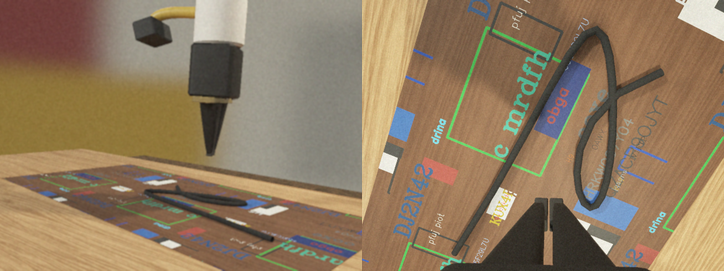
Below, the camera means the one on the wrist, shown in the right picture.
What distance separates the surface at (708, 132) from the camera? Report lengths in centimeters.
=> 20.7
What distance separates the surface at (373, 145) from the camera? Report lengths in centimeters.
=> 21.6
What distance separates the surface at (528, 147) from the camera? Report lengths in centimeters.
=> 21.3
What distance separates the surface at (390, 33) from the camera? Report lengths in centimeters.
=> 19.2
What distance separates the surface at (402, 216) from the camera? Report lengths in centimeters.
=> 23.3
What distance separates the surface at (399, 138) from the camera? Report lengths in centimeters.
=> 21.3
